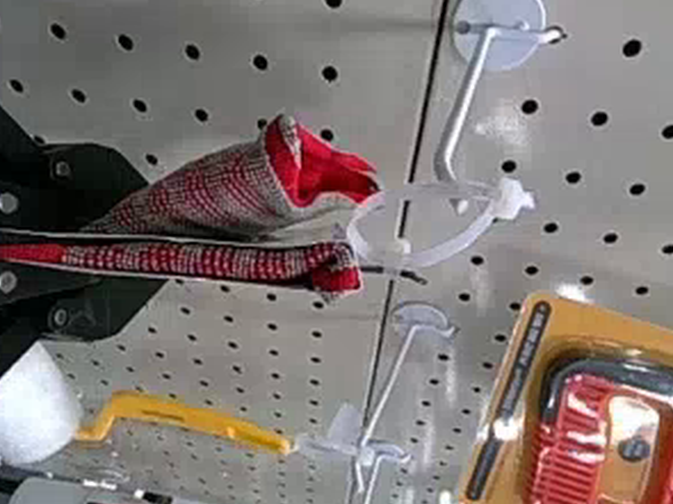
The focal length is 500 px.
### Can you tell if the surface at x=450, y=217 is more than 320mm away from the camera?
no

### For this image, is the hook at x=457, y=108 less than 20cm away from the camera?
yes

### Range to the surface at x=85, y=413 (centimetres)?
46.3cm.

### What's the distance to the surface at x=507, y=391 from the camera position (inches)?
It's about 8.7in away.

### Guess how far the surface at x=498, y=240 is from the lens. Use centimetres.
23.9cm or so.

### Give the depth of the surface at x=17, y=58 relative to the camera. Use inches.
I'd estimate 8.9in.

